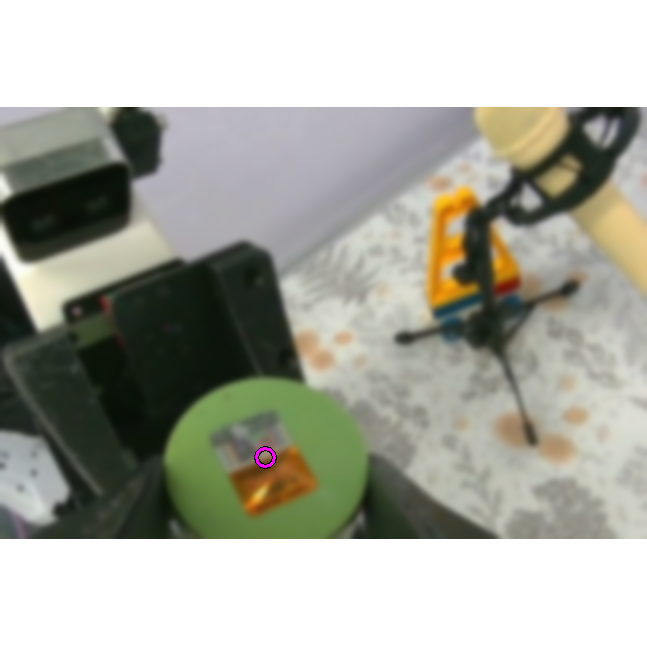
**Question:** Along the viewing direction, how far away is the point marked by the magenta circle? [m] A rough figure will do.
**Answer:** 0.14

